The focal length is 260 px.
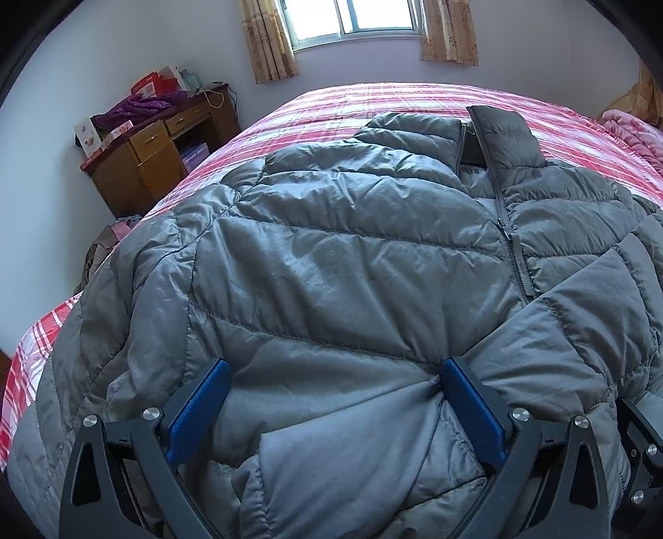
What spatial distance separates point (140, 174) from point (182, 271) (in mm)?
1401

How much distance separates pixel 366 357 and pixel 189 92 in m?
2.03

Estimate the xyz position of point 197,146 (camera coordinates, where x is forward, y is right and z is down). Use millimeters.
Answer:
(1417, -959, -986)

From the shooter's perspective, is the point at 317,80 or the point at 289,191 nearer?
the point at 289,191

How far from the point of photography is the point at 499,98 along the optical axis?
1.718ft

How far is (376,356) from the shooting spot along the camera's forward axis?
9.6 cm

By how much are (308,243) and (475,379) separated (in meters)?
0.09

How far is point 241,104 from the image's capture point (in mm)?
1604

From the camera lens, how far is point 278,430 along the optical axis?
0.262 feet

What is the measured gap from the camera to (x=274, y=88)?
4.910 feet

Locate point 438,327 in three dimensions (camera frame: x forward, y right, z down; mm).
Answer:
(97, 42, 17)

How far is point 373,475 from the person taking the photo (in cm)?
6.3

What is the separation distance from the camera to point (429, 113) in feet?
1.16

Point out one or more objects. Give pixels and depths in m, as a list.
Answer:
- wooden desk (145, 165): 0.972 m

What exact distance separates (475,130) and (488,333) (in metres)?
0.17

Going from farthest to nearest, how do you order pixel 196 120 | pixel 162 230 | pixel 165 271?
1. pixel 196 120
2. pixel 162 230
3. pixel 165 271

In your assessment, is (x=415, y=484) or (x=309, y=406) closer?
(x=415, y=484)

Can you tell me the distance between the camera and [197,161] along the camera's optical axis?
4.633ft
